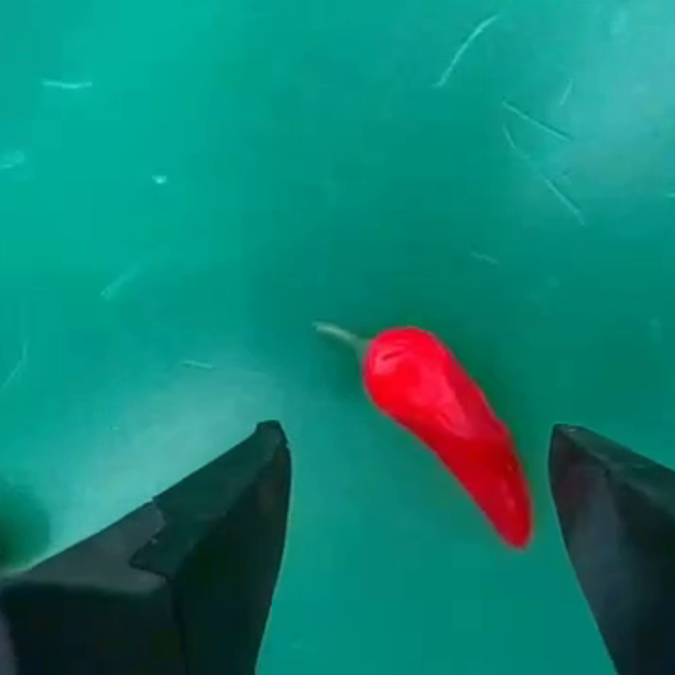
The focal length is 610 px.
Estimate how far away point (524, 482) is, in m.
0.120
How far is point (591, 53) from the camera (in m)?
0.103
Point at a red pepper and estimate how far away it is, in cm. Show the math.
Pixel: (422, 390)
Edge pixels: (418, 438), (475, 384)
Span in the image = √((475 − 418)² + (438 − 384)²) = 79 px
Physical span ≈ 1.5 cm
Distance = focal length × physical span ÷ span in the image = 610 × 1.5 ÷ 79 = 11.6 cm
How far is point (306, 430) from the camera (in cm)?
12.9
